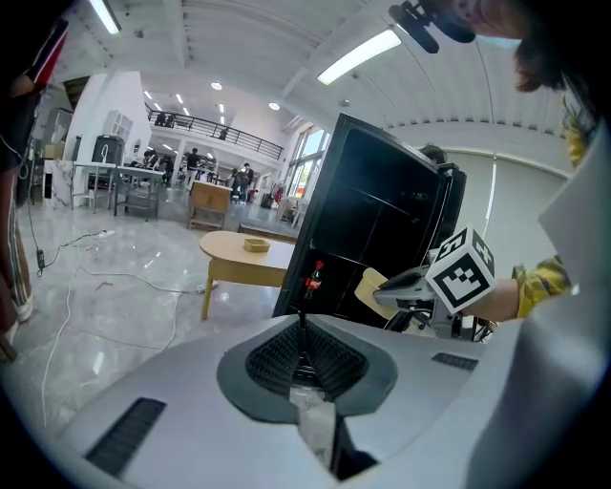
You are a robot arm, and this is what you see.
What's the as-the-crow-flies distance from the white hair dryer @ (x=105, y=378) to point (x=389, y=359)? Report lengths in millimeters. I can't spot any white hair dryer.
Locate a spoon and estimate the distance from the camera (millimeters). This photo doesn't show any spoon.
